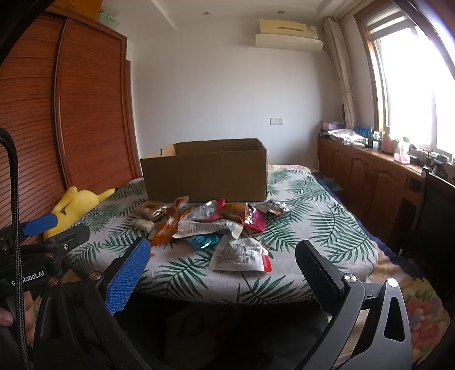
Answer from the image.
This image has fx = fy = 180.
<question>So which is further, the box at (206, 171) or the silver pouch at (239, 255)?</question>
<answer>I'd go with the box.</answer>
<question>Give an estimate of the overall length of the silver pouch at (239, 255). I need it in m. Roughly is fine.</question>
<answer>Best guess, 0.08m.</answer>
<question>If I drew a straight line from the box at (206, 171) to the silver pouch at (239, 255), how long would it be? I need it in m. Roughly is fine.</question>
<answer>I'd say 0.22m.</answer>
